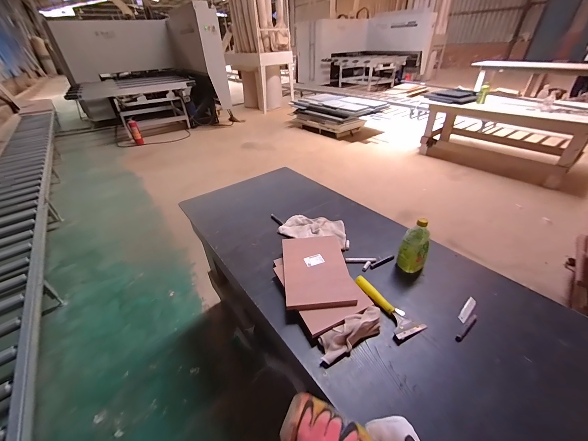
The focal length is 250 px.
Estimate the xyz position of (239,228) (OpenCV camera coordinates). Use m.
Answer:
(-0.239, 0.037, 1.104)

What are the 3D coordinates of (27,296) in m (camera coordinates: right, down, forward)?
(-1.521, 0.435, 1.430)

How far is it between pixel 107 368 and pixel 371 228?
161.1 centimetres

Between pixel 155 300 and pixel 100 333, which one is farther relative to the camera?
pixel 155 300

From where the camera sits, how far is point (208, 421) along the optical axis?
1.175 metres

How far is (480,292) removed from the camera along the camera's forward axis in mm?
766

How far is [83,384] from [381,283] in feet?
5.278

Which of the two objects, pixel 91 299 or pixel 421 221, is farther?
pixel 91 299

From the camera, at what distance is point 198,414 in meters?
1.198

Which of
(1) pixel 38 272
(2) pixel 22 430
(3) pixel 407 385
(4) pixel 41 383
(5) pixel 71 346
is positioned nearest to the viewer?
(3) pixel 407 385

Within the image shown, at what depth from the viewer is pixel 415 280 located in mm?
835

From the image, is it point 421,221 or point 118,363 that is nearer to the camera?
point 421,221

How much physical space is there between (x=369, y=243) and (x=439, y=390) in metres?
0.535

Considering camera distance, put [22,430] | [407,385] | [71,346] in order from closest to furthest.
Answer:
[407,385], [22,430], [71,346]

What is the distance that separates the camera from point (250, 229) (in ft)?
3.581

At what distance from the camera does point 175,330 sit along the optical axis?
1592 mm

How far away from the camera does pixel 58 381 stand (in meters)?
1.303

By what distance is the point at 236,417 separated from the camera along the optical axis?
1.169 meters

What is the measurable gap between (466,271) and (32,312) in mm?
2077

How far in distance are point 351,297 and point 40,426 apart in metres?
1.543

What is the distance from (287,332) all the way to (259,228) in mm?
504

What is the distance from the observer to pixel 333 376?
0.592m

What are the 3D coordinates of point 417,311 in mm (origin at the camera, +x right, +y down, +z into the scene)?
(365, 269, 742)
